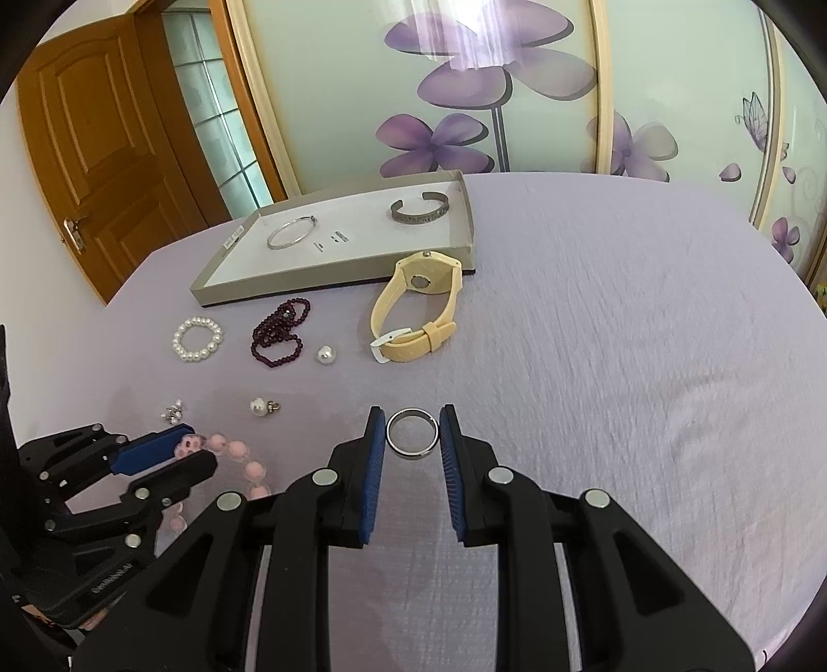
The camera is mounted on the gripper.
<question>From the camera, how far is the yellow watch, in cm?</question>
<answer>Close to 22.8 cm.</answer>
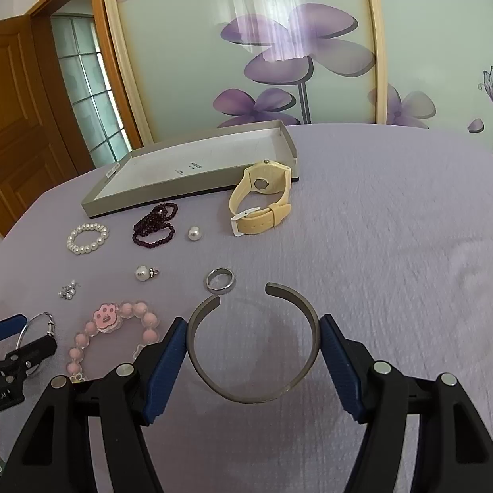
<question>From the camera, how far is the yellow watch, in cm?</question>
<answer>Close to 23.8 cm.</answer>
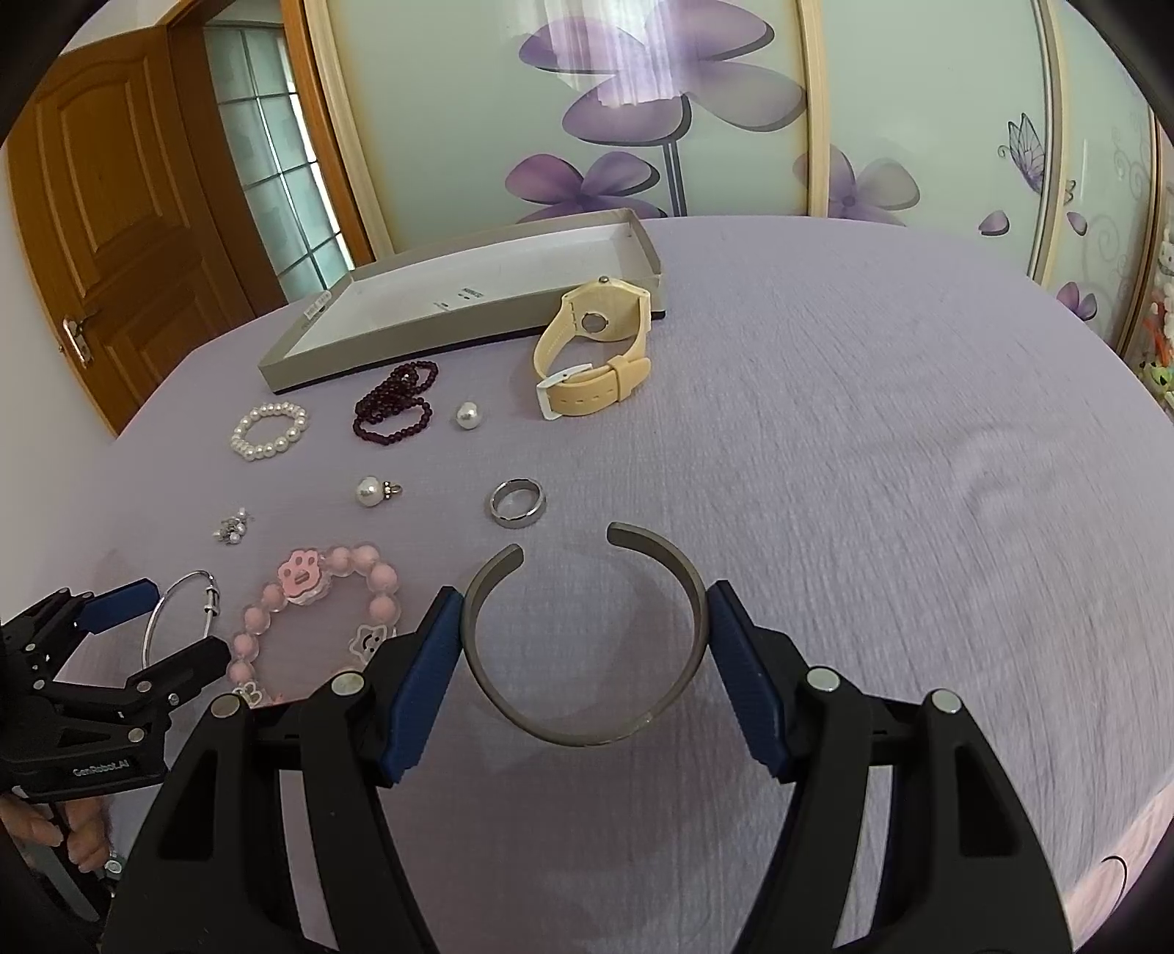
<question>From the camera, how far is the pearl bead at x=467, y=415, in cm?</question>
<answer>Close to 20.8 cm.</answer>
